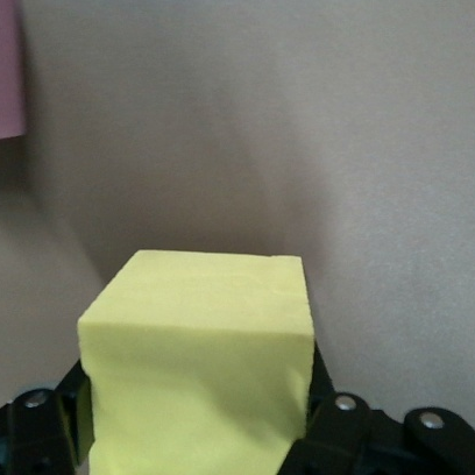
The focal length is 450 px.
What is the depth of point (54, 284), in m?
0.20
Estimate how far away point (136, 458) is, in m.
0.13
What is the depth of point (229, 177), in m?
0.19
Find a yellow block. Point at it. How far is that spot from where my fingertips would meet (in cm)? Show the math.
Where the fingertips would meet: pixel (205, 371), depth ≈ 16.4 cm
Yellow block: pixel (198, 340), depth ≈ 11.8 cm
Forward = object depth - fingertip depth = 11.8 - 16.4 = -4.6 cm
Right of the fingertips ≈ 0.1 cm
Down from the fingertips ≈ -2.6 cm
Total distance = √(forward² + right² + down²) = √((-4.6)² + 0.1² + (-2.6)²) = 5.3 cm
